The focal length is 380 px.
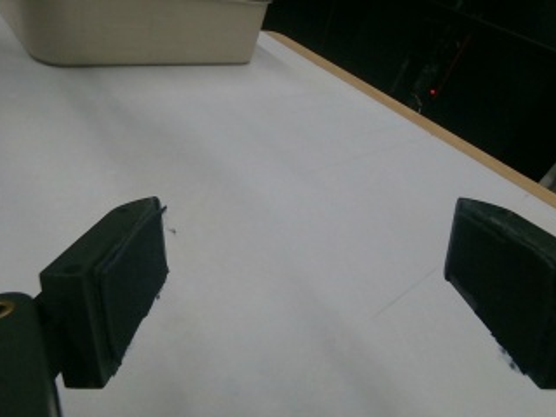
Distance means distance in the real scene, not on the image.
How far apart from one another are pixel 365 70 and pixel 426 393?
1.535 m

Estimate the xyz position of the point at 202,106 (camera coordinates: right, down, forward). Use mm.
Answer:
(-71, -95, 352)

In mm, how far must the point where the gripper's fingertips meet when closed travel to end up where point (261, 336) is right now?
89

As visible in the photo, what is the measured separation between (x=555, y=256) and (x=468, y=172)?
1.145ft

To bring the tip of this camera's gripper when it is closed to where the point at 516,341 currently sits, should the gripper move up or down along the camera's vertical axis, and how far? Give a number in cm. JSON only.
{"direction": "down", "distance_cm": 2.2}

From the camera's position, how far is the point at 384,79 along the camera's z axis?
1593 millimetres

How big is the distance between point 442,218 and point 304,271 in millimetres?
150

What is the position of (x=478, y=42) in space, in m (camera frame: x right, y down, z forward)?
(0.923, -0.764, 1.731)

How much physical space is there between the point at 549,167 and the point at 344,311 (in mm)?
1588

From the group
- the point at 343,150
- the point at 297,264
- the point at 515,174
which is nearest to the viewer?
the point at 297,264

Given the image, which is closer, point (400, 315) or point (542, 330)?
point (542, 330)

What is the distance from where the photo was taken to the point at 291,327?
18.9 centimetres

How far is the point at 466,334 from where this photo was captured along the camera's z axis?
216mm

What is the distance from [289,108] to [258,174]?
14.1cm

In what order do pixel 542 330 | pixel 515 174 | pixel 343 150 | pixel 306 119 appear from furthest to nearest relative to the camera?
pixel 515 174 → pixel 306 119 → pixel 343 150 → pixel 542 330

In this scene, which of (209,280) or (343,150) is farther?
(343,150)

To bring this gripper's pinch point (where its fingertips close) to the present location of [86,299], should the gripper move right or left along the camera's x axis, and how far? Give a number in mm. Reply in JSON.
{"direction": "left", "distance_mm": 40}

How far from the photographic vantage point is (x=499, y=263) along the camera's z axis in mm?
85

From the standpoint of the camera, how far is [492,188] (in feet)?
1.226

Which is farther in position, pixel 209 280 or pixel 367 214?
pixel 367 214

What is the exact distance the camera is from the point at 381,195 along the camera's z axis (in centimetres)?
31.1

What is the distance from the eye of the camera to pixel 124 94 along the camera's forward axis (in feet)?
1.092

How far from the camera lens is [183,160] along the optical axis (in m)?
0.277

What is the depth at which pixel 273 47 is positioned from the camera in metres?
0.558

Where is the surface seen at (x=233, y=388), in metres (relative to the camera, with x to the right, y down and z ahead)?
(-0.019, 0.076, 0.159)

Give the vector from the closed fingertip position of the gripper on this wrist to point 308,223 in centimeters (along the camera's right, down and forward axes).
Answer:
(1.2, 0.4, 14.5)

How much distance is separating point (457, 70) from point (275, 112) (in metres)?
1.816
